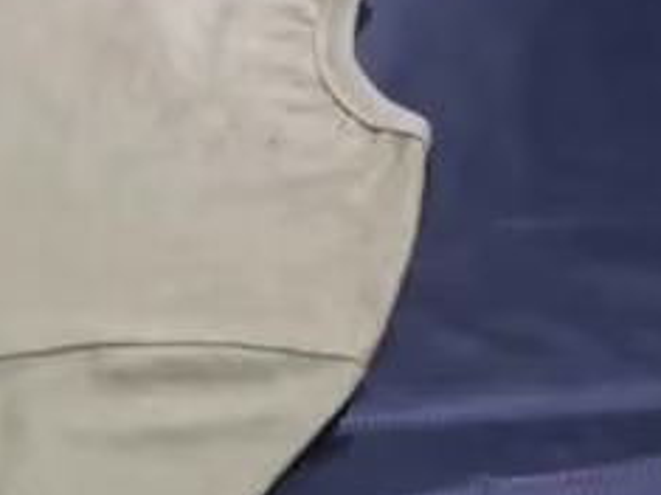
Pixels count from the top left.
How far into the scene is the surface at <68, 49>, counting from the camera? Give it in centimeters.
It's 42.7 centimeters away.
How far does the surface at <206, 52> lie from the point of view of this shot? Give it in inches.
Maybe 16.7 inches.
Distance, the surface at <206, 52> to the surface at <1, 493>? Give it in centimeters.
Estimated: 23.9 centimeters.
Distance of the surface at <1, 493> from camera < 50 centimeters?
yep
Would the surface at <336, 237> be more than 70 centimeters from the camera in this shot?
nope
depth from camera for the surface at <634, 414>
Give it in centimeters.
Somewhere near 27.8 centimeters.
